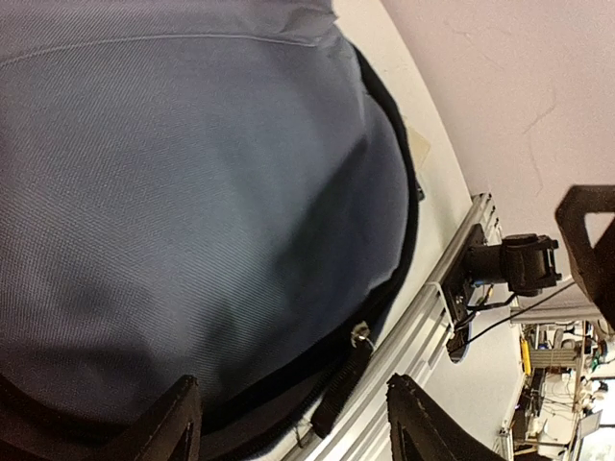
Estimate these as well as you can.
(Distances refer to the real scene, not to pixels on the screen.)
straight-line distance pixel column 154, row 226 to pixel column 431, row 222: 16.6 inches
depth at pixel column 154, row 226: 4.5 inches
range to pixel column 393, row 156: 8.1 inches
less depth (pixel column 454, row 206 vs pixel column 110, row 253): Pixel column 110, row 253
